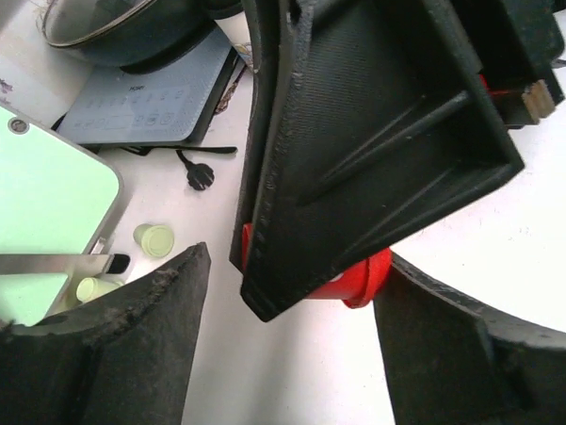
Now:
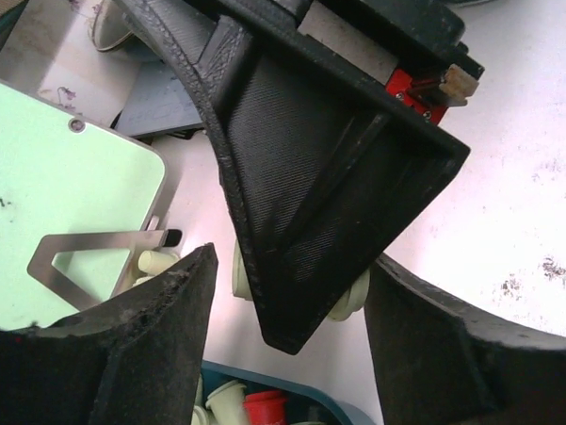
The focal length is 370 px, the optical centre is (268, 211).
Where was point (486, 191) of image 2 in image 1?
[465, 249]
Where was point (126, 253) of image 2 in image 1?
[63, 278]
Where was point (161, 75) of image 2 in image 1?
[119, 83]
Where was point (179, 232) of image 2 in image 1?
[126, 257]
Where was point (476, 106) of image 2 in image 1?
hidden
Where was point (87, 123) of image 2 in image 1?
[31, 125]
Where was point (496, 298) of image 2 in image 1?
hidden
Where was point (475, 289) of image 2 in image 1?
hidden
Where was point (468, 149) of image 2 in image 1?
moved
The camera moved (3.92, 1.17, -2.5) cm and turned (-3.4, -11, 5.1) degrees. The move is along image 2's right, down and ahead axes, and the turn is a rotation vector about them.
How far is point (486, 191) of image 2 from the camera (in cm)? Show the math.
Same point in image 1: (465, 249)
Lens distortion: small
Without the rotation = (465, 249) rotated by (3.4, 11, -5.1) degrees = (569, 207)
Parallax in x = 569 - 486 = 83 px
Pixels from centre = 569 - 268 = 301 px
Depth = (focal length * move right - pixels from centre * move ahead) / parallax = (370 * 3.92 - 301 * (-2.5)) / 83 = (1450.4 - (-752.5)) / 83 = 2202.9 / 83 = 26.5 cm
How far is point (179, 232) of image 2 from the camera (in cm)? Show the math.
Same point in image 1: (126, 257)
Lens distortion: small
Without the rotation = (126, 257) rotated by (3.4, 11, -5.1) degrees = (207, 242)
Parallax in x = 207 - 179 = 28 px
Pixels from centre = 207 - 268 = -61 px
Depth = (focal length * move right - pixels from centre * move ahead) / parallax = (370 * 3.92 - (-61) * (-2.5)) / 28 = (1450.4 - 152.5) / 28 = 1297.9 / 28 = 46.4 cm
